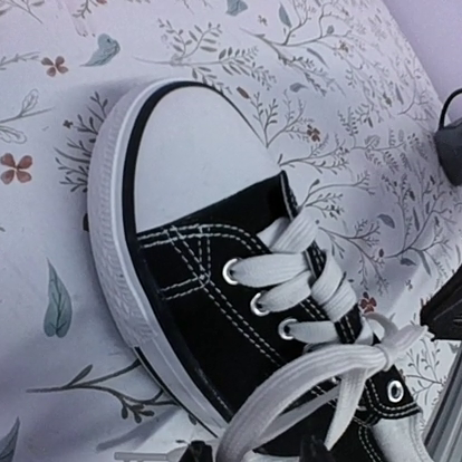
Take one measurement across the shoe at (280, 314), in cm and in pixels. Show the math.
Actual span ~ 7.9 cm
Edges: (164, 388), (344, 275)
Span in the image = sqrt((344 - 164)**2 + (388 - 275)**2) = 213 px
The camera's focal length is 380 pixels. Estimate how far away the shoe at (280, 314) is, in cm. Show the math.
Depth = focal length * actual span / span in the image = 380 * 7.9 / 213 = 14.1 cm
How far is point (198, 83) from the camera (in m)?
0.134
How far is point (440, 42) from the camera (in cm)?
52.7
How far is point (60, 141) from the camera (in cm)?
13.4
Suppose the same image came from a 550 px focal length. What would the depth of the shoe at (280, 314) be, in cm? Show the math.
Depth = focal length * actual span / span in the image = 550 * 7.9 / 213 = 20.4 cm
